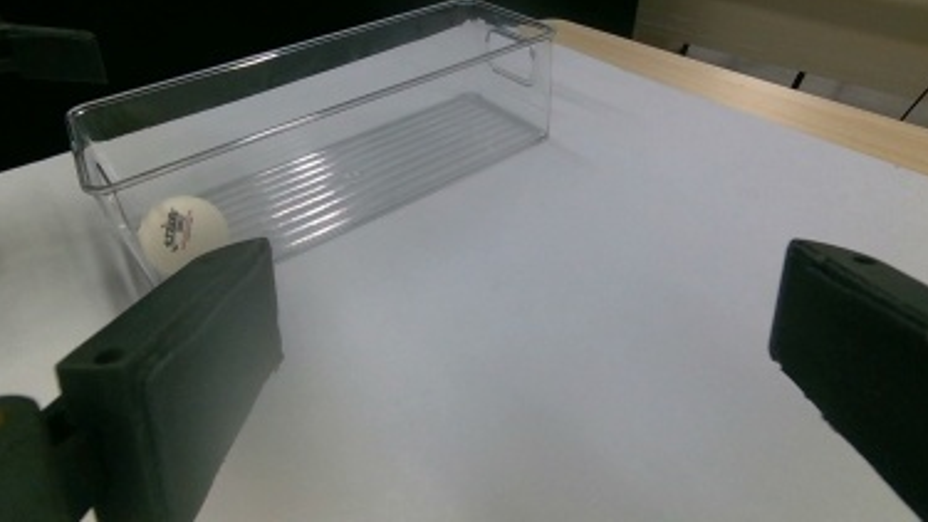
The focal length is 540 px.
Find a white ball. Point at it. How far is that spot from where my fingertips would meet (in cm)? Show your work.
Where the fingertips would meet: pixel (516, 255), depth ≈ 11.2 cm
White ball: pixel (181, 231), depth ≈ 24.7 cm
Ahead = object depth − fingertip depth = 24.7 − 11.2 = 13.5 cm
Right of the fingertips ≈ -14.3 cm
Down from the fingertips ≈ -0.3 cm
Total distance = √(ahead² + right² + down²) = √(13.5² + (-14.3)² + (-0.3)²) = 19.7 cm
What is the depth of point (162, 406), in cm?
5.4
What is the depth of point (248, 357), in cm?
7.2
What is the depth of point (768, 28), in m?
1.398
